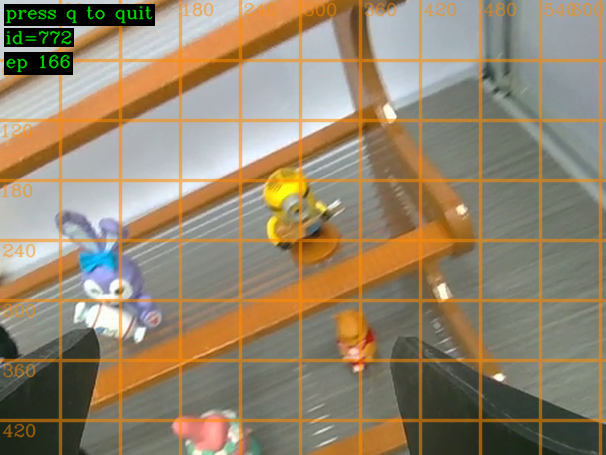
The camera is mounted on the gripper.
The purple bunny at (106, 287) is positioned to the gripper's left.
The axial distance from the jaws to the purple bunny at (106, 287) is 11.0 cm.
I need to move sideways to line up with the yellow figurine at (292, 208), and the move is 2.5 cm right.
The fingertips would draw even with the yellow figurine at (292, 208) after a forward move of 13.3 cm.
